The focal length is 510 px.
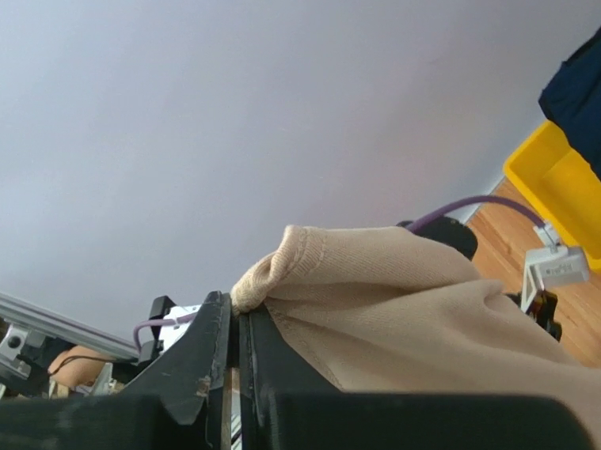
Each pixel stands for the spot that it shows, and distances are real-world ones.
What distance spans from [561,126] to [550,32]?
231mm

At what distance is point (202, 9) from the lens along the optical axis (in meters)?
0.727

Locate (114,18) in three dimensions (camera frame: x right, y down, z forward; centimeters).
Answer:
(-26.6, -29.6, 70.8)

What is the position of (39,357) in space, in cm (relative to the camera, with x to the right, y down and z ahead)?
(-51.9, 26.3, 95.2)

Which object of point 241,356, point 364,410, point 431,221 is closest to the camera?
point 364,410

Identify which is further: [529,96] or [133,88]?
[529,96]

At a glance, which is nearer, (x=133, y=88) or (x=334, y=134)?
(x=133, y=88)

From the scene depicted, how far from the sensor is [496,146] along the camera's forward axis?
3.048 feet

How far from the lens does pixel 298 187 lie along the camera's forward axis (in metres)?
0.898

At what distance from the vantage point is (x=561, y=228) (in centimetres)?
66.2

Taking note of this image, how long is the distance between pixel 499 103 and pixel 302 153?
13.15 inches

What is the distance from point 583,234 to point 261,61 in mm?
499

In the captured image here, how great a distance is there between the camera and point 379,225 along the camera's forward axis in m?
0.961

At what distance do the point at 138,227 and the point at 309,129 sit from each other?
34.0 cm

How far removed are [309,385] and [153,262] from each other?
883 mm

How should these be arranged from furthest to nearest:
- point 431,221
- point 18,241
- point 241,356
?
point 18,241 → point 431,221 → point 241,356

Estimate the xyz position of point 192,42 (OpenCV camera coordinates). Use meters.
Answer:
(-0.160, -0.270, 0.746)

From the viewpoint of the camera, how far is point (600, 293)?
65.4 cm

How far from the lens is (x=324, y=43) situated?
0.785m

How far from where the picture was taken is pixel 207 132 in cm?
81.7

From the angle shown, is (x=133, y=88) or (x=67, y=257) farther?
(x=67, y=257)

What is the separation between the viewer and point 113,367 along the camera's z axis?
0.984 metres

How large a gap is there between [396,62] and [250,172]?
288mm
